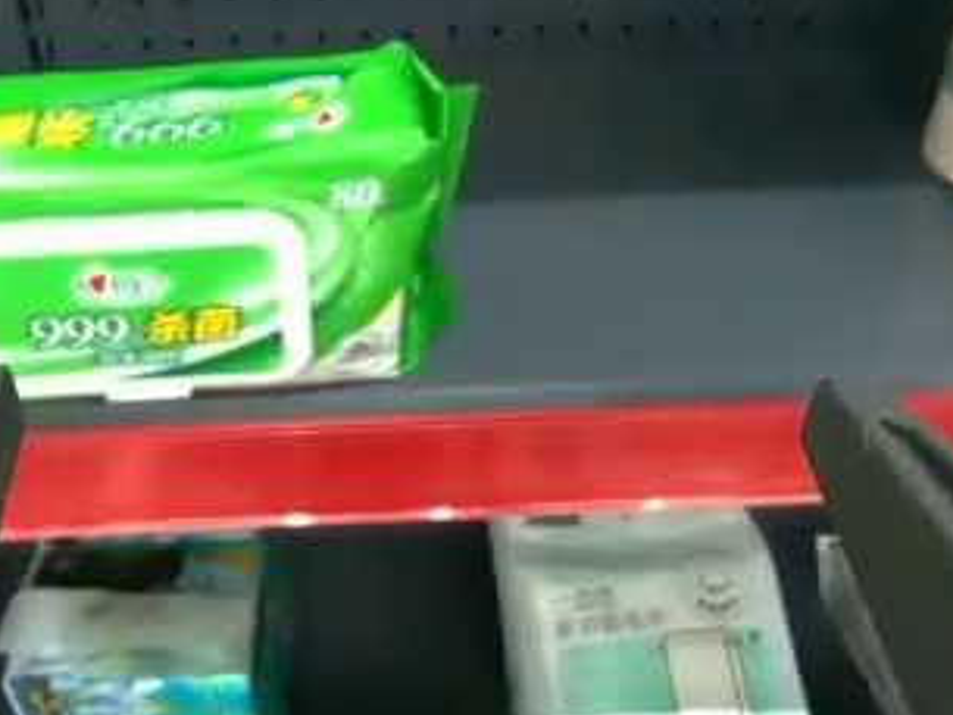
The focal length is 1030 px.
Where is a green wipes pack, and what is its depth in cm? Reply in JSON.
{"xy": [132, 232], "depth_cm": 30.8}
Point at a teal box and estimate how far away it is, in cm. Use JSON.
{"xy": [139, 638], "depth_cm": 53.9}
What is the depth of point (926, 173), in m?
0.48
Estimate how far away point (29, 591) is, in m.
0.56
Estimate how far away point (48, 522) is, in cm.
37.1
